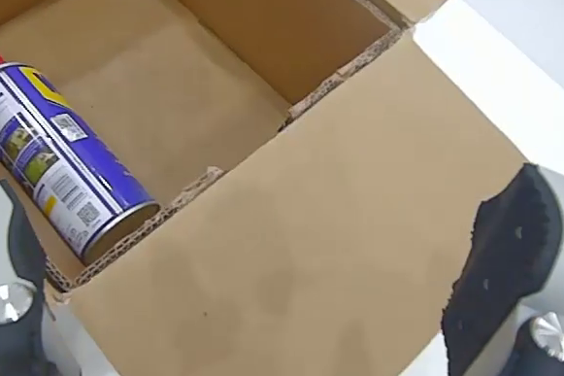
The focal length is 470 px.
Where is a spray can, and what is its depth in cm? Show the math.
Pixel: (77, 183)
Endpoints: (13, 173), (81, 118)
Span in the image = √((81 − 13)² + (173 − 118)²) = 87 px
Physical span ≈ 5.9 cm
Depth = focal length × physical span / span in the image = 470 × 5.9 / 87 = 31.9 cm
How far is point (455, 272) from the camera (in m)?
0.224
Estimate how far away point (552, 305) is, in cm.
7.4
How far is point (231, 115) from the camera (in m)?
0.408
